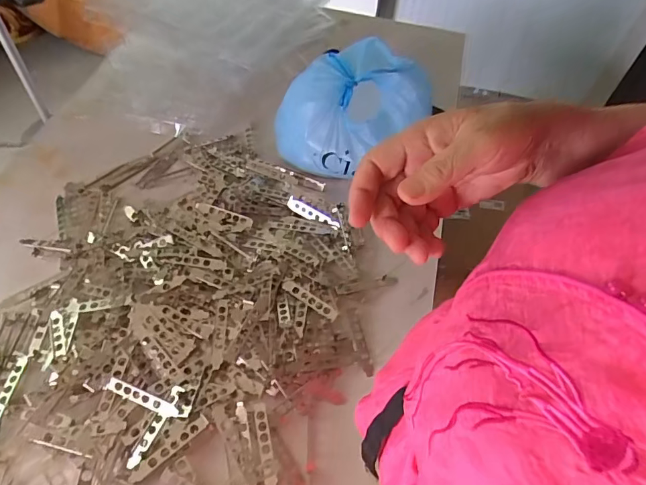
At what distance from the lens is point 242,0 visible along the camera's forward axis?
1.055 metres

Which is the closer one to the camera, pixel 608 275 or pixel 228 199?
pixel 608 275

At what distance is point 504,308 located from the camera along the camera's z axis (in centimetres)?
27.9

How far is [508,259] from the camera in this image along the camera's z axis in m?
0.298

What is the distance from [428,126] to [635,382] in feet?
0.645

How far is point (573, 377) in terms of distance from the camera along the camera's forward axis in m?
0.228

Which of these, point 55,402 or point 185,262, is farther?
point 185,262

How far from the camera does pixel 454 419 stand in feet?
0.857

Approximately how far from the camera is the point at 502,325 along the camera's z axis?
0.270 metres

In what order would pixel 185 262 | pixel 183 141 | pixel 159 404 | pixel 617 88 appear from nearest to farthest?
pixel 159 404 < pixel 185 262 < pixel 183 141 < pixel 617 88

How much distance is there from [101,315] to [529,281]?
68.6cm

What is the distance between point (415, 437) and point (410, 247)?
13.8cm

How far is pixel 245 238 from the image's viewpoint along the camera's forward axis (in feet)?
2.866

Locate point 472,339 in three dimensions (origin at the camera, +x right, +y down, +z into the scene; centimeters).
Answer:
(9.2, 6.0, 27.9)

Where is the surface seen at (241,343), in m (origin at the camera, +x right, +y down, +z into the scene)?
(-0.132, 0.164, 0.731)

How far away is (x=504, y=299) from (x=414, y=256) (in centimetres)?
6.7

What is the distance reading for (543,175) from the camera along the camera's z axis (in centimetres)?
36.7

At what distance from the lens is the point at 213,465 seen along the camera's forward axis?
2.094 feet

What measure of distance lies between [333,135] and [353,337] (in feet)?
1.313

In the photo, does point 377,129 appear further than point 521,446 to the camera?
Yes

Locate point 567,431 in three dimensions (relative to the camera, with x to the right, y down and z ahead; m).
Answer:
(0.117, 0.091, 0.216)

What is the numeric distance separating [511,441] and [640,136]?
0.802 feet

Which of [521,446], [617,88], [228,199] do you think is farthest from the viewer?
[617,88]
